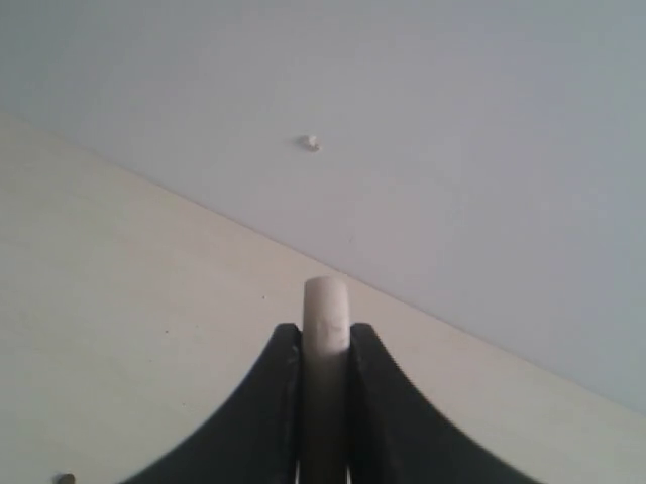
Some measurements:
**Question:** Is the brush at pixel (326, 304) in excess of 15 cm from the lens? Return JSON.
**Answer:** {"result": false}

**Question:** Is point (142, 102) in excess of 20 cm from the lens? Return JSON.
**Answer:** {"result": true}

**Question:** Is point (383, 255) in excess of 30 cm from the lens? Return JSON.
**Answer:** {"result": true}

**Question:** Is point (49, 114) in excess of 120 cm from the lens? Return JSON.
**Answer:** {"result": false}

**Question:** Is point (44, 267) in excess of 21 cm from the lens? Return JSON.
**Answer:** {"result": true}

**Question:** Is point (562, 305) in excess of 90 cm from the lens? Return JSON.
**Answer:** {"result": false}

